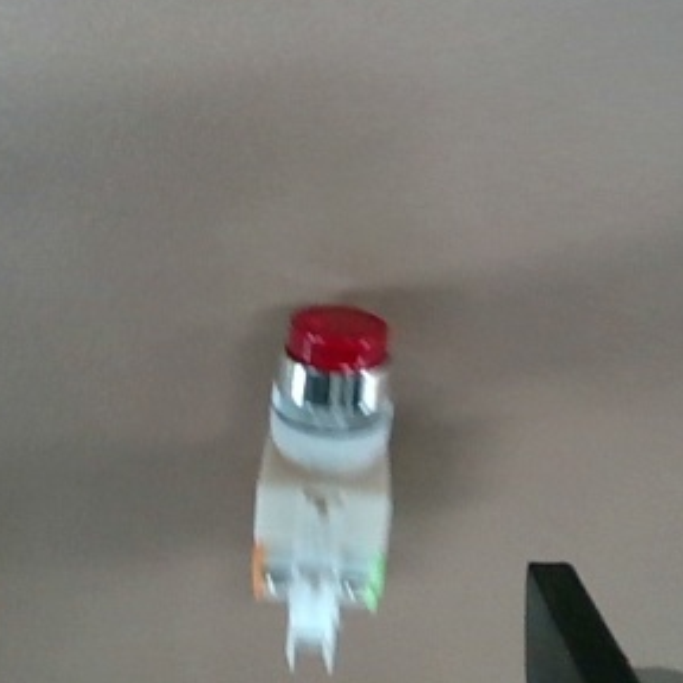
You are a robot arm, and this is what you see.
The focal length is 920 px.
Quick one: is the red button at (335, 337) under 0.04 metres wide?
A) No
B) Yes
B) Yes
